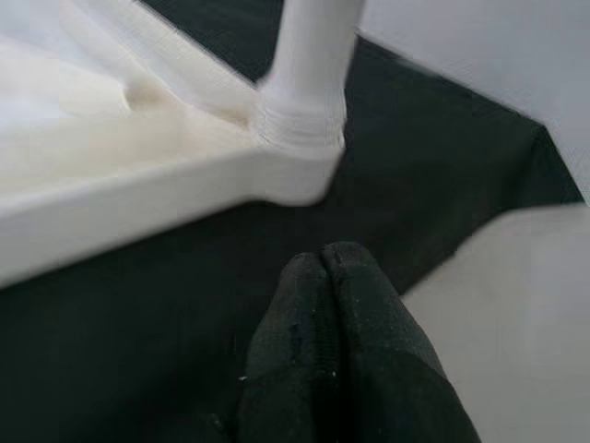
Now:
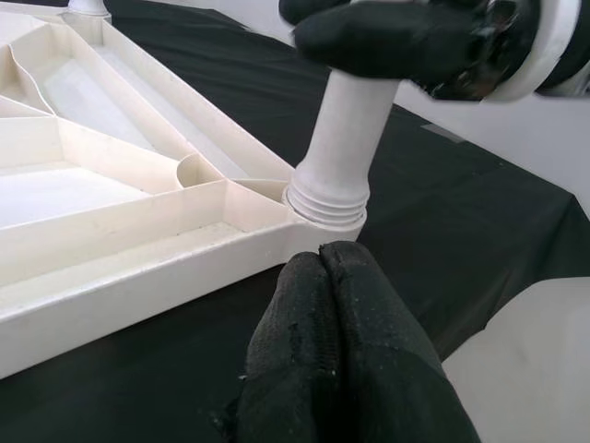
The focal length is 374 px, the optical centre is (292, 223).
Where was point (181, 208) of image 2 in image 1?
[126, 131]
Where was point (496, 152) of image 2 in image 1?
[466, 85]
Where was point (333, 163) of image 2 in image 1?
[301, 74]
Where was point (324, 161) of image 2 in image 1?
[292, 72]
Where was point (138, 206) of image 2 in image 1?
[72, 127]
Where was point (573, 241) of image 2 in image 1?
[539, 173]
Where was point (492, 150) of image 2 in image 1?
[463, 83]
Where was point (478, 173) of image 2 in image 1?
[450, 105]
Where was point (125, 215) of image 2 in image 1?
[57, 138]
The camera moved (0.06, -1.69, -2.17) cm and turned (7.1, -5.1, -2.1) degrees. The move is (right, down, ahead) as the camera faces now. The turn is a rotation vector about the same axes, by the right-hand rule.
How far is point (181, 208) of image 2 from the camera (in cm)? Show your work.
Same point in image 1: (126, 131)
Lens distortion: small
With the camera's turn undone = (126, 131) rotated by (-7.1, 5.1, 2.1) degrees = (170, 176)
Shift in y = 176 − 208 = -32 px
Pixels from centre = 176 − 223 = -47 px
Depth = (focal length × move down − pixels from centre × move ahead) ÷ shift = (374 × (-1.69) − (-47) × (-2.17)) ÷ (-32) = (-632.06 − 101.99) ÷ (-32) = -734.05 ÷ (-32) = 22.9 cm
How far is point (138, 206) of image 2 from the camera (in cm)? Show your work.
Same point in image 1: (72, 127)
Lens distortion: small
With the camera's turn undone = (72, 127) rotated by (-7.1, 5.1, 2.1) degrees = (122, 172)
Shift in y = 172 − 206 = -34 px
Pixels from centre = 172 − 223 = -51 px
Depth = (focal length × move down − pixels from centre × move ahead) ÷ shift = (374 × (-1.69) − (-51) × (-2.17)) ÷ (-34) = (-632.06 − 110.67) ÷ (-34) = -742.73 ÷ (-34) = 21.8 cm
